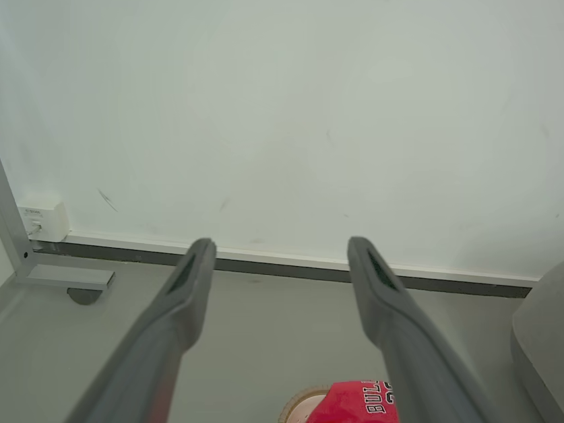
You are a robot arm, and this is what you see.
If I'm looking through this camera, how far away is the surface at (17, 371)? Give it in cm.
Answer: 55.2
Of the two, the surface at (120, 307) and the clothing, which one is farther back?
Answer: surface at (120, 307)
